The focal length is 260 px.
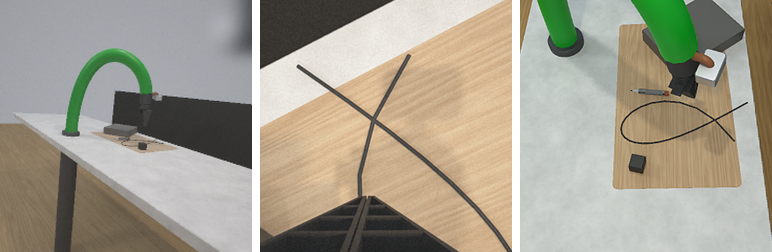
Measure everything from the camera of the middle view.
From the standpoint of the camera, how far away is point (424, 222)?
218mm

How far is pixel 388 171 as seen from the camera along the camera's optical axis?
224mm

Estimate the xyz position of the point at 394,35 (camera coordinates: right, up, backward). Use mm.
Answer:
(8, 81, -231)

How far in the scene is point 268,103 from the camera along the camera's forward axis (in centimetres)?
24.4

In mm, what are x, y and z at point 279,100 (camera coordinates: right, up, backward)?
(-101, 24, -243)

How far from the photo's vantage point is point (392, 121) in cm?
22.6

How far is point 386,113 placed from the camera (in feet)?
0.746

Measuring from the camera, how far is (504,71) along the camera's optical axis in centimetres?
21.6

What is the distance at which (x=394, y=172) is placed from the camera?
22.3 cm

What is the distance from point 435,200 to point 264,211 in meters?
0.154

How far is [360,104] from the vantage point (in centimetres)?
23.1

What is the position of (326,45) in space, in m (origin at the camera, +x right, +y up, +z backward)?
(-0.055, 0.075, -0.239)

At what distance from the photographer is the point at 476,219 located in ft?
0.696

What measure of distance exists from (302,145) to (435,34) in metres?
0.155
